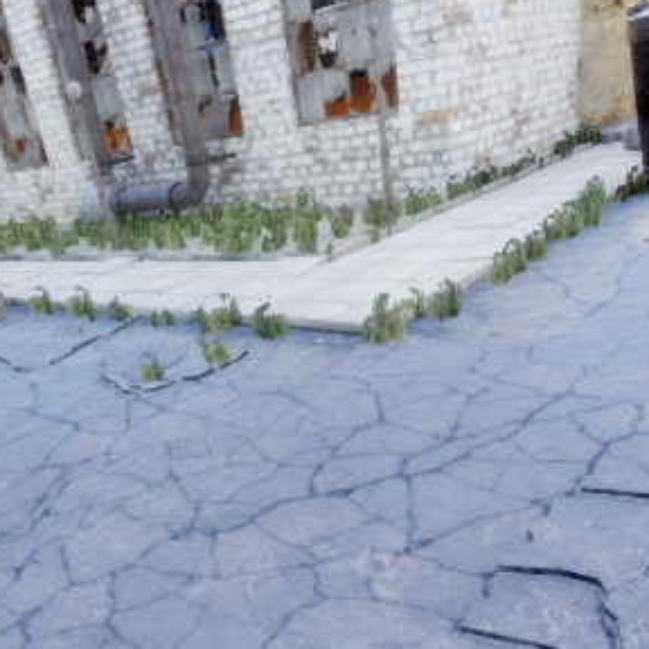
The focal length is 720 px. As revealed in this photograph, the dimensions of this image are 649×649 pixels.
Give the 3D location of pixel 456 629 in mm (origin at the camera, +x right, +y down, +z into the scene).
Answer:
(666, 1538, 3441)

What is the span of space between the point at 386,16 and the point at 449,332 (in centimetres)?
3161

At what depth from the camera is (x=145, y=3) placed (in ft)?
65.8

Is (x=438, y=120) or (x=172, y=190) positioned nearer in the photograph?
(x=438, y=120)

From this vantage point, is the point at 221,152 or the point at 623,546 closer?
the point at 623,546

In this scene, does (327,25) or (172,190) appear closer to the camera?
(172,190)

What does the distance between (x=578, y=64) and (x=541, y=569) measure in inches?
746

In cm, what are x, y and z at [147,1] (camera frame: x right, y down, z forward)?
(-457, -790, 2010)

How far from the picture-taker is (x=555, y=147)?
739 inches

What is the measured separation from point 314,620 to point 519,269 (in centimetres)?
691

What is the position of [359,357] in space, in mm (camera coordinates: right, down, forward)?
(347, 391, 7595)

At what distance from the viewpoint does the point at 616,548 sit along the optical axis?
12.6 ft

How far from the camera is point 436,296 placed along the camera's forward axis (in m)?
8.38

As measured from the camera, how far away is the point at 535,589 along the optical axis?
3.62m

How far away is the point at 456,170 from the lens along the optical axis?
633 inches

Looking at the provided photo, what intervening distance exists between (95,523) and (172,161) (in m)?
17.2

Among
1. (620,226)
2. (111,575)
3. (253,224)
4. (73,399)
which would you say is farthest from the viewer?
(253,224)

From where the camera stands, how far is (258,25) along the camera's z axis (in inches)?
704

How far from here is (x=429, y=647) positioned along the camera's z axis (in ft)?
10.8

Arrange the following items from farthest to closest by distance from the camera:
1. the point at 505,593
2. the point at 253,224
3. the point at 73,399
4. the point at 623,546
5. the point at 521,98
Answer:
the point at 521,98
the point at 253,224
the point at 73,399
the point at 623,546
the point at 505,593

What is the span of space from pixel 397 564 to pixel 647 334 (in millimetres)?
4077

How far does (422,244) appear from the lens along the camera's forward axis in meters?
12.4

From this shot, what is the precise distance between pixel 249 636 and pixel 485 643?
4.01ft
